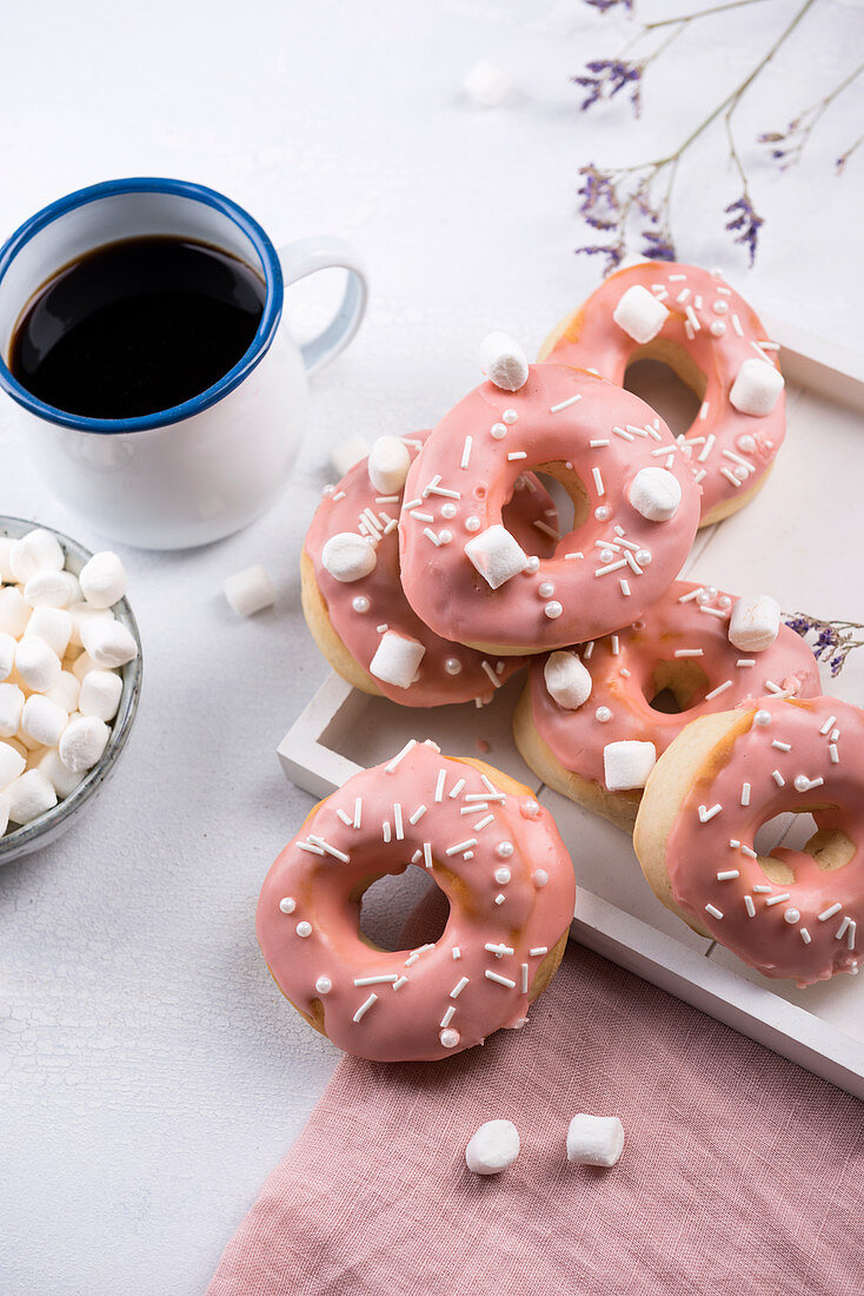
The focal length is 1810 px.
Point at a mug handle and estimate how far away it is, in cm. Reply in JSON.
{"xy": [350, 303], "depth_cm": 54.4}
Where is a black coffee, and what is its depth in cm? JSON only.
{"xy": [137, 328], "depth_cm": 50.2}
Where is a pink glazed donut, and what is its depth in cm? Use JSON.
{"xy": [472, 877], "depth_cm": 46.2}
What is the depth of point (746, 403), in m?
0.503
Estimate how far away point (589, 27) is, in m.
0.603
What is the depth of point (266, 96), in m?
0.601
